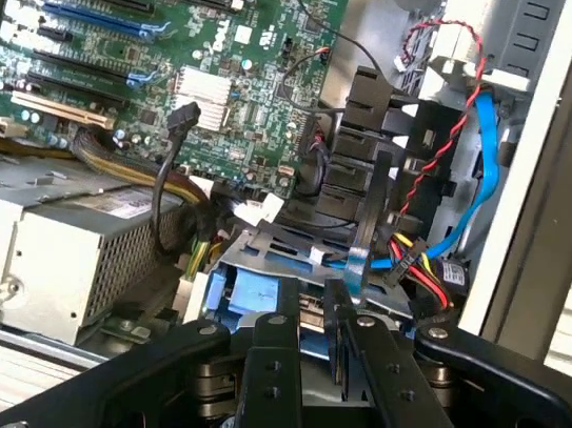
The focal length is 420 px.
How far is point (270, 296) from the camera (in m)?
0.217
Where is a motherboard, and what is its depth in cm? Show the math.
Pixel: (132, 22)
Edges: (6, 1), (326, 66)
Size in the image = sqrt((326 - 6)^2 + (66 - 1)^2) = 327 px
Actual size ≈ 28.6 cm
Distance from the camera = focal length * actual size / size in the image = 420 * 28.6 / 327 = 36.7 cm
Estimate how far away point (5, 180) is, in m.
0.251
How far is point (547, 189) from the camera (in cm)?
19.0
